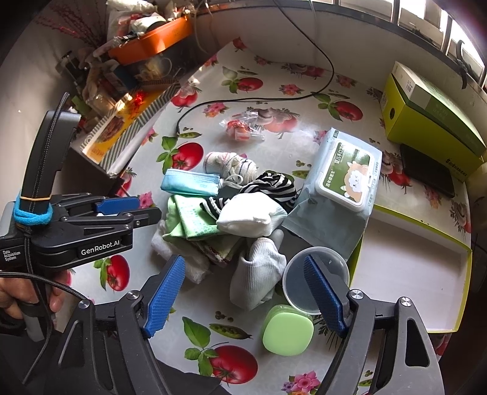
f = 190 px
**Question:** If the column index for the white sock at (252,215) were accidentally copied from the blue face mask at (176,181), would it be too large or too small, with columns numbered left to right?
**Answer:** too small

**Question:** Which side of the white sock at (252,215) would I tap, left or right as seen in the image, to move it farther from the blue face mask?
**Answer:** left

